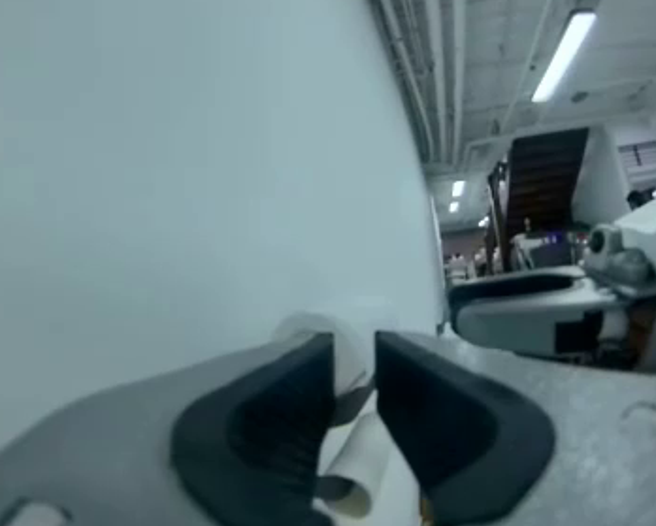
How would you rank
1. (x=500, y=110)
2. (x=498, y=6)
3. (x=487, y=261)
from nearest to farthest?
(x=498, y=6), (x=500, y=110), (x=487, y=261)

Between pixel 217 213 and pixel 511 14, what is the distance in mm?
2475

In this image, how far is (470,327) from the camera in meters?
0.164

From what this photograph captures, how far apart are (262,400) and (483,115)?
3.700 m

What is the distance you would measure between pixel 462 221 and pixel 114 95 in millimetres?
5840

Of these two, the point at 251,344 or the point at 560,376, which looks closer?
the point at 560,376

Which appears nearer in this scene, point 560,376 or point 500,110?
point 560,376

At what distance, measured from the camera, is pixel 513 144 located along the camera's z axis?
3.160 m

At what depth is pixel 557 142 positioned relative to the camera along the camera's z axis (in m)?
2.982

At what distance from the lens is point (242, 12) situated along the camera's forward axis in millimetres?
214

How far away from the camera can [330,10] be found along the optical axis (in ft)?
1.602

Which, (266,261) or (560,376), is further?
(266,261)

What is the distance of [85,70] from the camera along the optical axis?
0.331 ft

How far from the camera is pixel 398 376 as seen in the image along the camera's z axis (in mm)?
105

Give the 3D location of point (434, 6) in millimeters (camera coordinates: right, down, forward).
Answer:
(567, -1321, 1046)

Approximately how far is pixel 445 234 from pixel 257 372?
19.879ft

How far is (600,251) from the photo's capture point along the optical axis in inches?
6.38

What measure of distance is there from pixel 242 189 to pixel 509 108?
3354mm

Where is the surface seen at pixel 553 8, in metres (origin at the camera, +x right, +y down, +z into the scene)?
(1.660, -1.739, 1.167)

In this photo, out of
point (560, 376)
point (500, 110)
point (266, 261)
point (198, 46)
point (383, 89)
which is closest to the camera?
point (560, 376)

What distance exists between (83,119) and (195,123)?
8.4 centimetres

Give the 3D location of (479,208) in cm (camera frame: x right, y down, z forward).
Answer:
(285.1, -93.6, 486.3)

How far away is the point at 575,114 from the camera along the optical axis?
2.455 meters
